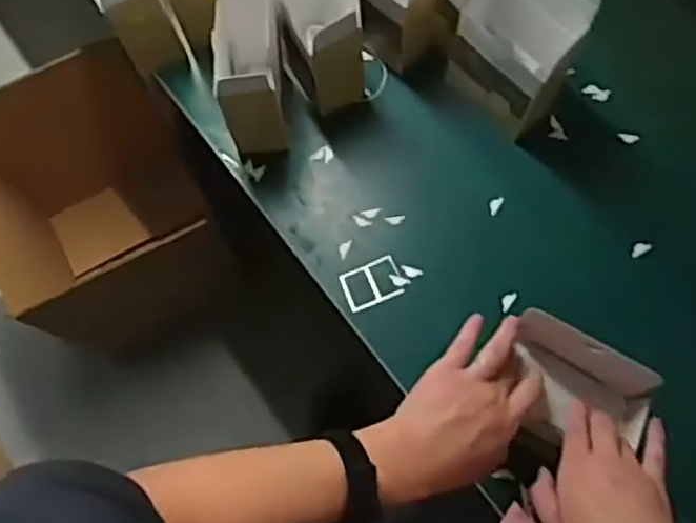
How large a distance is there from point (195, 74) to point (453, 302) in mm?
439

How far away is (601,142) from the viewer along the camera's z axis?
91.9 cm

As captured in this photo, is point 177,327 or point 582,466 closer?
point 582,466

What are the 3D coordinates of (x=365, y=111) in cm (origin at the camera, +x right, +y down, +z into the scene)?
(2.2, -19.1, 93.4)

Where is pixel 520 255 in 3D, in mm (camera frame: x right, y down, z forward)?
(201, -10, 890)

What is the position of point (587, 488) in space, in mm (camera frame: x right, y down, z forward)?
(177, 166, 588)

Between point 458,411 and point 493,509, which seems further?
point 493,509

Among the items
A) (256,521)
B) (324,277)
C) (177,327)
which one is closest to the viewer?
(256,521)

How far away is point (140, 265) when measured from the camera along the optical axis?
4.807 ft

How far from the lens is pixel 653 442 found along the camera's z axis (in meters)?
0.62

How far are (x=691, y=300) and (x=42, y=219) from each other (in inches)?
48.82

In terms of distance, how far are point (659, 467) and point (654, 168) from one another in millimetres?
423

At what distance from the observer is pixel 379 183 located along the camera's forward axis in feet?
3.01

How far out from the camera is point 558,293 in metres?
0.88

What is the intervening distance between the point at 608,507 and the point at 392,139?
1.643ft

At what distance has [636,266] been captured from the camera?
2.884ft

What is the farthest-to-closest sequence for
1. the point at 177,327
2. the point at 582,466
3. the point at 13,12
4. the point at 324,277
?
the point at 13,12 > the point at 177,327 > the point at 324,277 > the point at 582,466

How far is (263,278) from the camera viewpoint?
1.52 m

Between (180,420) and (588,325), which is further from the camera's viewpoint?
(180,420)

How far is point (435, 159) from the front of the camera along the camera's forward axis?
0.91 meters

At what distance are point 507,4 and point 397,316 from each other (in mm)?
368

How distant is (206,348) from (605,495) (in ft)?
3.51

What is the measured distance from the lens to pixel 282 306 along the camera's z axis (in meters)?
1.54
